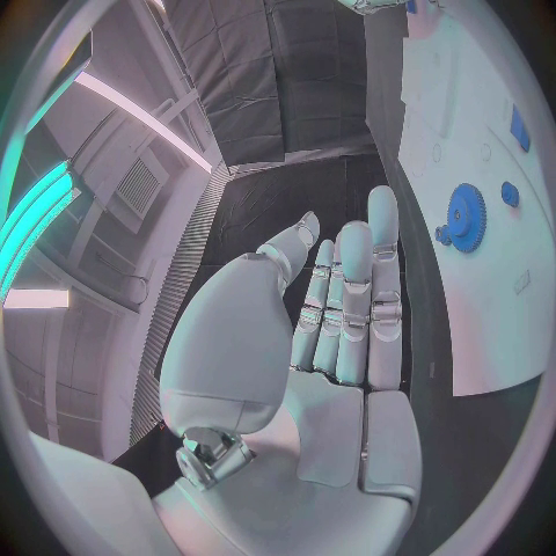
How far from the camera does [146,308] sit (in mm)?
1153

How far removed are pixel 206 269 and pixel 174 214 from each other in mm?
955

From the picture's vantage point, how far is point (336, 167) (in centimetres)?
95.7

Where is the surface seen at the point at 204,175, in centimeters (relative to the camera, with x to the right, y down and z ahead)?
(-99.8, -107.9, 174.1)

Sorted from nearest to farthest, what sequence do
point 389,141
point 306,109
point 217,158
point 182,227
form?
1. point 389,141
2. point 306,109
3. point 182,227
4. point 217,158

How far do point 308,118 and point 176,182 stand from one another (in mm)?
1813

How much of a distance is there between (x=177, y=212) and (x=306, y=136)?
148.7 centimetres

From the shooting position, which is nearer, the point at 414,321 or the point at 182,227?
the point at 414,321

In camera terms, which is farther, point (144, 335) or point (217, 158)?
point (217, 158)

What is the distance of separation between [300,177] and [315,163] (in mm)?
159

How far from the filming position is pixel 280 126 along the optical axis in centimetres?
99.4

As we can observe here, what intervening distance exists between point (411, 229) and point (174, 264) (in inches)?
64.47

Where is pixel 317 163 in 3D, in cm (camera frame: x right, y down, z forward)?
(27.5, -69.4, 104.9)

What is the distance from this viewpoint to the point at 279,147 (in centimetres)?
115.6

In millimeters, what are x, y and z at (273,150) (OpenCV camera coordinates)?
(-64, -888, 1183)

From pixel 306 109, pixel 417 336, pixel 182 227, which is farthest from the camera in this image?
pixel 182 227

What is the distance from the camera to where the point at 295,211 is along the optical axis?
95.1 cm

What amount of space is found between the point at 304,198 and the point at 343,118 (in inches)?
22.42

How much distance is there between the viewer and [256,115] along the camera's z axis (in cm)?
93.3

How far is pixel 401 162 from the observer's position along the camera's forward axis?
0.262 meters

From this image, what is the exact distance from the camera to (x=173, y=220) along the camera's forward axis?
1475mm

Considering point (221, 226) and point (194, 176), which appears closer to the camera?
point (221, 226)

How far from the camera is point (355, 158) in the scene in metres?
0.920
